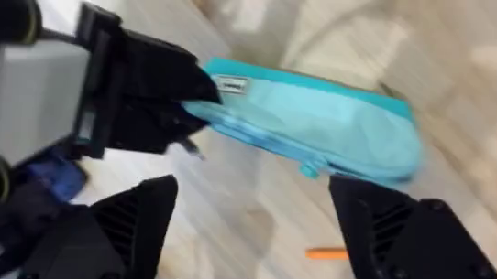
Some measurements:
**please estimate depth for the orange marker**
39.9 centimeters

